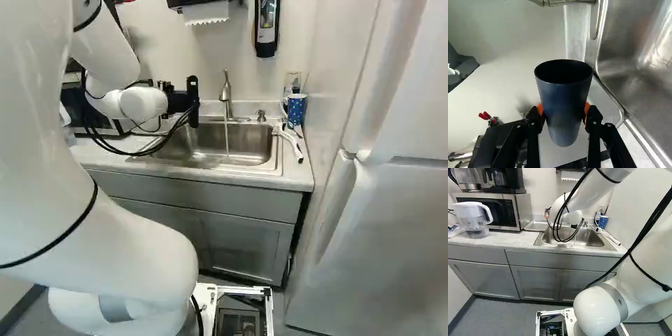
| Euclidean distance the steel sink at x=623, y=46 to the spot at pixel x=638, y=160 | 14.8 in. |
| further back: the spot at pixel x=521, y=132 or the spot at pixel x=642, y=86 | The spot at pixel x=642, y=86. |
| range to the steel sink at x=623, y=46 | 12.4 in. |
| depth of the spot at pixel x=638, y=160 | 9.0 in. |
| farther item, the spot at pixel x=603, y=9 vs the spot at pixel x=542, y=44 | The spot at pixel x=542, y=44. |
